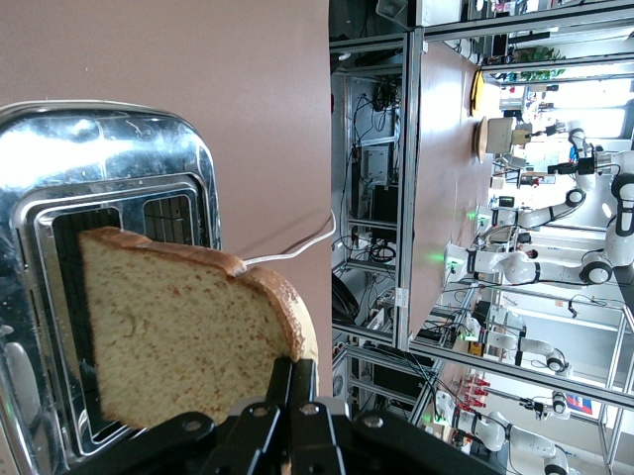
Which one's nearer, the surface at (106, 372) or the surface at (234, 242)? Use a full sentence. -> In the comparison between the surface at (106, 372) and the surface at (234, 242), the closer to the camera is the surface at (106, 372).
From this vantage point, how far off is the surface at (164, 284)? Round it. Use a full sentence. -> Along the camera's viewing axis, the surface at (164, 284) is 0.19 m out.
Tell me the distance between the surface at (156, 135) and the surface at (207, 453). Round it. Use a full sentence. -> The surface at (156, 135) and the surface at (207, 453) are 0.19 m apart.
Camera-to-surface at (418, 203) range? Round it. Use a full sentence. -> From the viewpoint of this photo, the surface at (418, 203) is 1.47 m away.
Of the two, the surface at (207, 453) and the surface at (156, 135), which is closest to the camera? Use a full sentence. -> The nearer to the camera, of the surface at (207, 453) and the surface at (156, 135), is the surface at (207, 453).
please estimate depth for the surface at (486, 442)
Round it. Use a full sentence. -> Measured from the camera, the surface at (486, 442) is 2.30 m away.
